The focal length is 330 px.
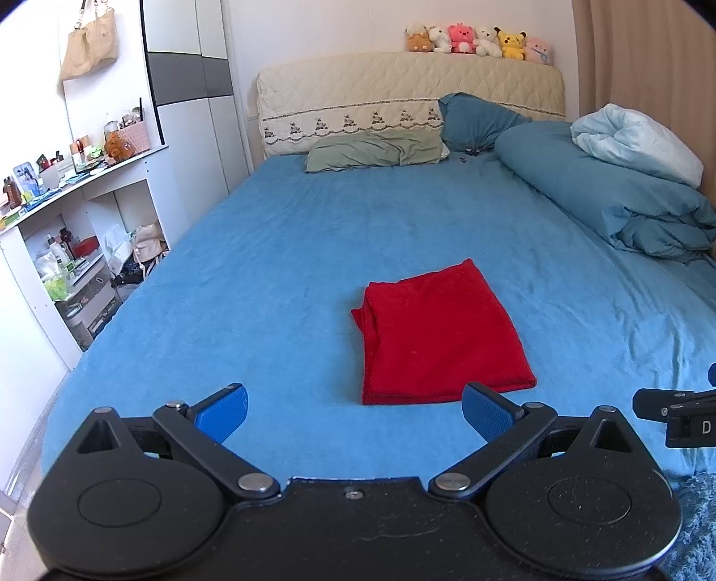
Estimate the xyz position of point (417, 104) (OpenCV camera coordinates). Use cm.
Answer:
(32.0, -108.8, 151.6)

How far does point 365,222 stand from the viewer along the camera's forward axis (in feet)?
2.78

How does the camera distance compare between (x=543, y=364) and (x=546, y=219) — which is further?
(x=546, y=219)

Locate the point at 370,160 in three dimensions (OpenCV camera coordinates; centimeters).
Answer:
(5.6, -64.4, 135.4)

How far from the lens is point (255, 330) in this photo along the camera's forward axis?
1.739 ft

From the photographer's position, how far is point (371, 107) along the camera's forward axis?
154.4cm

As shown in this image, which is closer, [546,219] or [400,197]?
[546,219]

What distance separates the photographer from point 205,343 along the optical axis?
0.51 metres

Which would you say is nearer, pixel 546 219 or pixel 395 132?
pixel 546 219

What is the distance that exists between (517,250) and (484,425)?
653 millimetres

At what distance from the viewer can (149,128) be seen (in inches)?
36.35

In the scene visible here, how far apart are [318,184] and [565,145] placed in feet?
3.01

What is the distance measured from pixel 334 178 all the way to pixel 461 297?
916 mm

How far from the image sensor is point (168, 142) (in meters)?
1.02

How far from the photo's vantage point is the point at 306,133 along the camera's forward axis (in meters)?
1.63

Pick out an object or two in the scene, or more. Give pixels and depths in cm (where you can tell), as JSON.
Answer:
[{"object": "teal pillow", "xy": [479, 119], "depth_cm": 141.4}, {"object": "green pillow", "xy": [376, 150], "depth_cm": 134.8}, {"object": "rolled teal duvet", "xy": [600, 192], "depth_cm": 63.2}, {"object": "red garment", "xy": [436, 333], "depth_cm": 47.5}, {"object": "pale blue blanket", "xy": [636, 141]}, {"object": "blue bed sheet", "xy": [278, 268], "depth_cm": 69.1}]

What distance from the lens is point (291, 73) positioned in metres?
1.48

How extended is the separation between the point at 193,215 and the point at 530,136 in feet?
4.54
